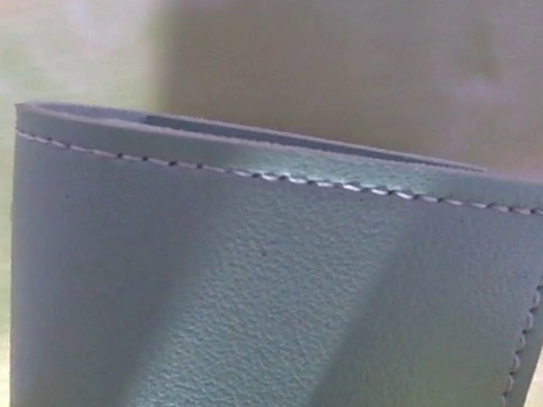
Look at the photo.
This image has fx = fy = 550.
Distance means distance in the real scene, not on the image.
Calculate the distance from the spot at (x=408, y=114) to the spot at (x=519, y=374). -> 4.8 cm.
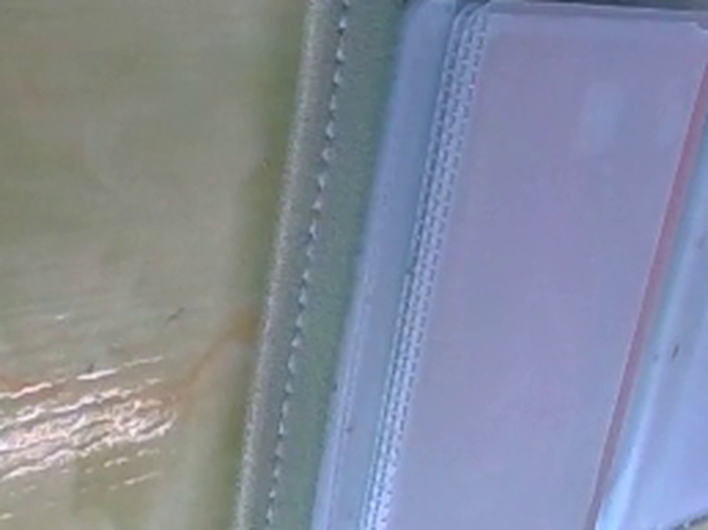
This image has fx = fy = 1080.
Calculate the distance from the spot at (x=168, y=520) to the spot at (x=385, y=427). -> 3.1 cm.
